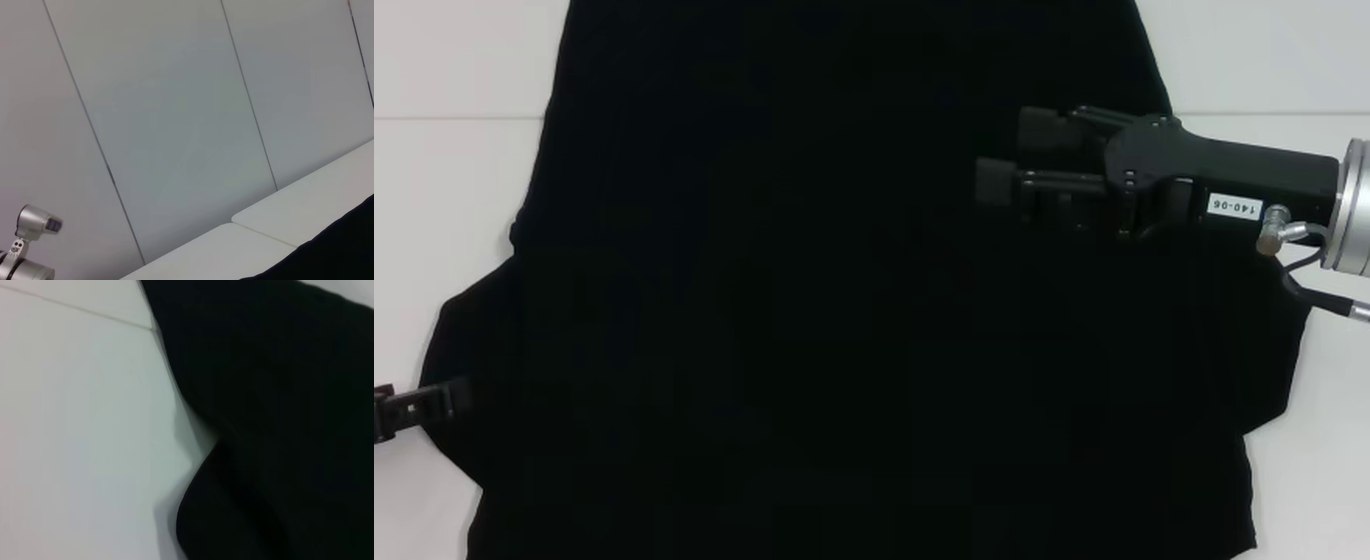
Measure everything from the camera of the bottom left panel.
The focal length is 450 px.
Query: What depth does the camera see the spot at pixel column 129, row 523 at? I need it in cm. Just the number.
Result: 24.7
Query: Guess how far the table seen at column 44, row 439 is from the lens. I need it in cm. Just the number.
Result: 26.5
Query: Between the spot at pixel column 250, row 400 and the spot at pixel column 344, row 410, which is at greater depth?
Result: spot at pixel column 344, row 410
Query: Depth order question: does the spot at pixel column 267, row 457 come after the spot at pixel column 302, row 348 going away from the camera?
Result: no
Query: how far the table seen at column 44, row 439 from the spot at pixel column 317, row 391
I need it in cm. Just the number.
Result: 28.8
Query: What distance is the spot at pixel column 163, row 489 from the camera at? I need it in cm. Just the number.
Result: 27.6
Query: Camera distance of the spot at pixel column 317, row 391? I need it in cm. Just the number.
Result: 45.4
